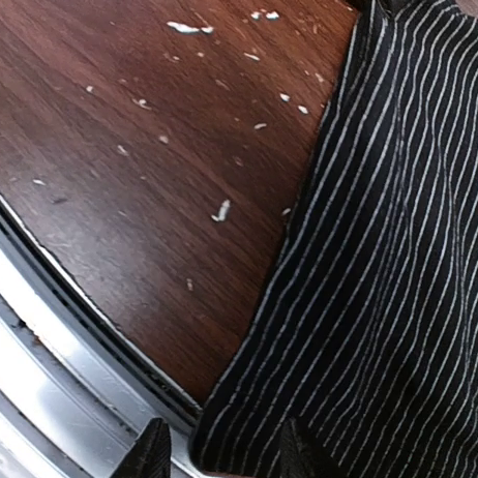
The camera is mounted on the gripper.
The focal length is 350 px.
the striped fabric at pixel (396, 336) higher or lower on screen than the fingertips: higher
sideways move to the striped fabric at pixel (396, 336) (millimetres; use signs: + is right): +63
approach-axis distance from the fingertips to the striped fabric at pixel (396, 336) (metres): 0.030
